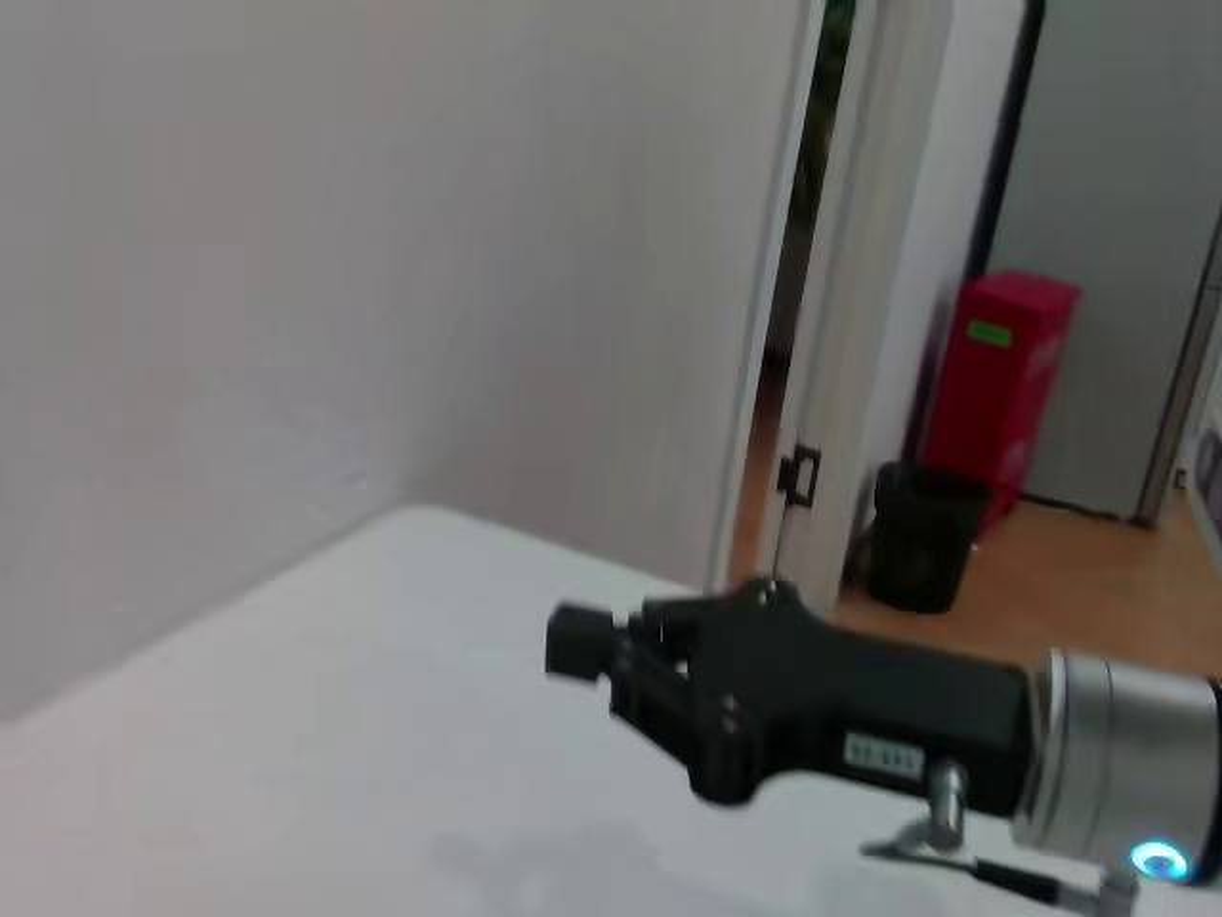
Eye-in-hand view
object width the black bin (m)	0.2
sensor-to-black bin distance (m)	2.2
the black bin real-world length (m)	0.3
